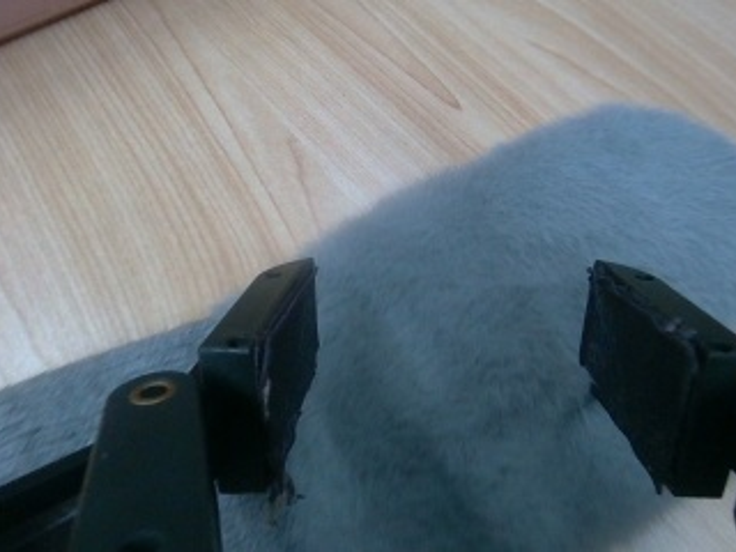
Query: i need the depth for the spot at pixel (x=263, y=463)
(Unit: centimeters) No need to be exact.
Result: 7 cm
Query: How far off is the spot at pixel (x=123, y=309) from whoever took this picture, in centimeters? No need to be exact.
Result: 15 cm
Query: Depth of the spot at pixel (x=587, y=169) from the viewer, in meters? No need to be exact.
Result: 0.13 m
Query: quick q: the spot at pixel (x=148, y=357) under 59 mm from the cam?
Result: no
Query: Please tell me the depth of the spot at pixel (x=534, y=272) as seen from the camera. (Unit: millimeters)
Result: 108 mm
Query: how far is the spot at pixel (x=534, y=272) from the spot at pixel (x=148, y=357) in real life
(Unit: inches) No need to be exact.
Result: 4 in
